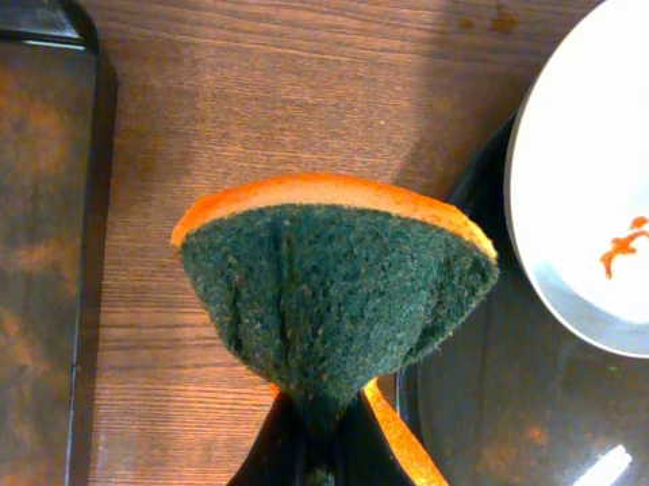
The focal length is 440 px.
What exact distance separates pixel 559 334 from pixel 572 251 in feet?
0.155

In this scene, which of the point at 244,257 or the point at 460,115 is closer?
the point at 244,257

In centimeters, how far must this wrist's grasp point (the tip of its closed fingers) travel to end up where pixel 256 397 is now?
14.3

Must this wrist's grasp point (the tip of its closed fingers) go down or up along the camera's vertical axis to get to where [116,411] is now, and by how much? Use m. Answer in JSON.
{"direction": "down", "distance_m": 0.051}

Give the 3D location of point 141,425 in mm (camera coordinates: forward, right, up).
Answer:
(220, -92, -92)

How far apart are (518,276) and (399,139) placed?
99 mm

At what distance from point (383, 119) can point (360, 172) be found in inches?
1.22

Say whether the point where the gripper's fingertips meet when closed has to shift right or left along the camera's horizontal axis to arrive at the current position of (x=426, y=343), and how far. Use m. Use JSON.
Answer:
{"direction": "right", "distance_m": 0.018}

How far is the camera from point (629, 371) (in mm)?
246

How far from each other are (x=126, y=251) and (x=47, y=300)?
4.3cm

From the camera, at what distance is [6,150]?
211mm

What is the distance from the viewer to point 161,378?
22.1 centimetres

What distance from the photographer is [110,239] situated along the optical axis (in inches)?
8.61

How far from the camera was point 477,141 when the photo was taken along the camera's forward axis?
240 mm

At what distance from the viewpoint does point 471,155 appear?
23.9cm

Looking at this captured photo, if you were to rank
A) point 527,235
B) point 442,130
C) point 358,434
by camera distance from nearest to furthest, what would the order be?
1. point 358,434
2. point 527,235
3. point 442,130

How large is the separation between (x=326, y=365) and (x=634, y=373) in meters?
0.254

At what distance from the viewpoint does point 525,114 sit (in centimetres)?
19.2

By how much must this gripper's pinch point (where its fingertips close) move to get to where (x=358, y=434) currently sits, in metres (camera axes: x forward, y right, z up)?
(-0.029, 0.006, 0.005)

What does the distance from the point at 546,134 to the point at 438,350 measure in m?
0.122

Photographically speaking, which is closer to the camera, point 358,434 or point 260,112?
point 358,434

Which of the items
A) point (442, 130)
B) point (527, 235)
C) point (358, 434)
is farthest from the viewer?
point (442, 130)

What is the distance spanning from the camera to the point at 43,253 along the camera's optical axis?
0.213 metres

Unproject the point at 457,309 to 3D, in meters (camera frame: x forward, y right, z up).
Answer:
(0.076, 0.023, -0.012)

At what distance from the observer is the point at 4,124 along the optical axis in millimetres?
211

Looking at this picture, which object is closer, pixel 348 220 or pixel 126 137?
pixel 348 220

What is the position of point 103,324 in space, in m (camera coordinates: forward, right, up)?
(0.218, -0.110, -0.041)
